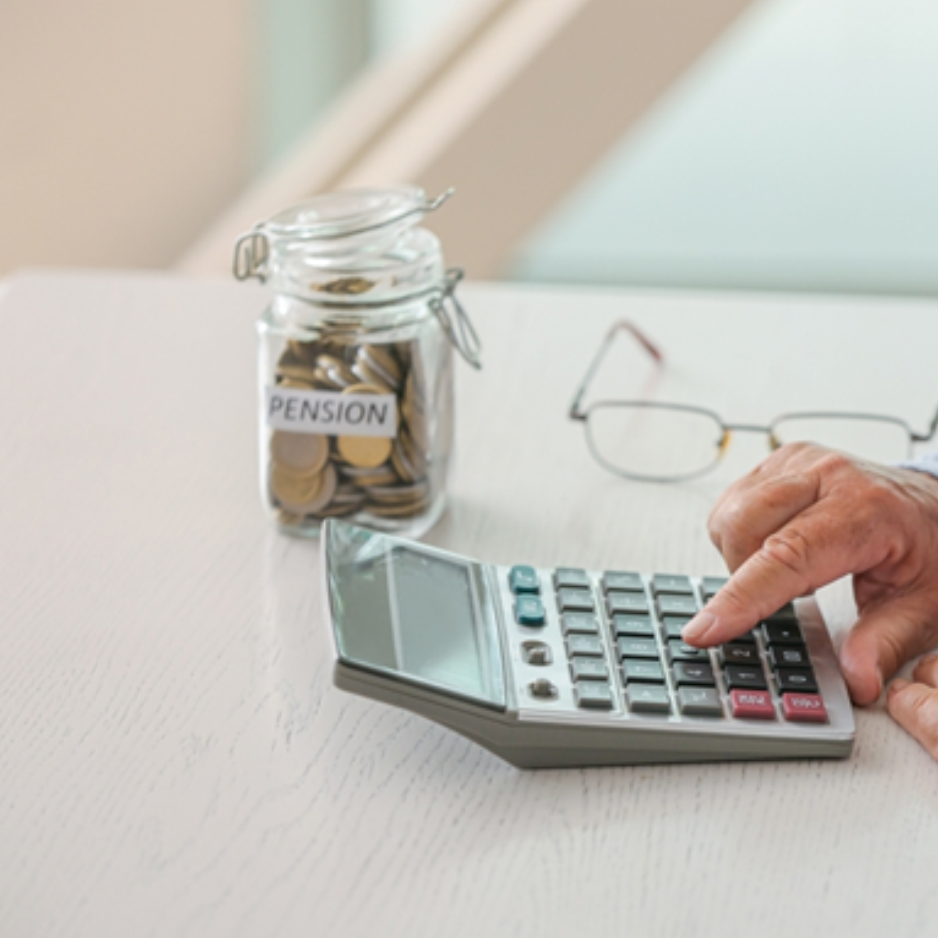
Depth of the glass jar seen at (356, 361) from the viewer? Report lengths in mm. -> Estimated at 908mm.
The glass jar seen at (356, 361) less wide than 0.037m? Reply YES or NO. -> NO
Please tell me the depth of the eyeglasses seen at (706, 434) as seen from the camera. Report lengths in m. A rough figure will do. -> Maybe 1.05m.
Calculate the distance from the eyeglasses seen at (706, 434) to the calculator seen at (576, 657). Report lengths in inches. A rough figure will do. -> About 10in, straight-line.
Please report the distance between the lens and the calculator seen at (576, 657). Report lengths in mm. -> About 800mm.
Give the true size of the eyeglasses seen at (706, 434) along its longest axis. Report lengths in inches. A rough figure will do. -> around 6in
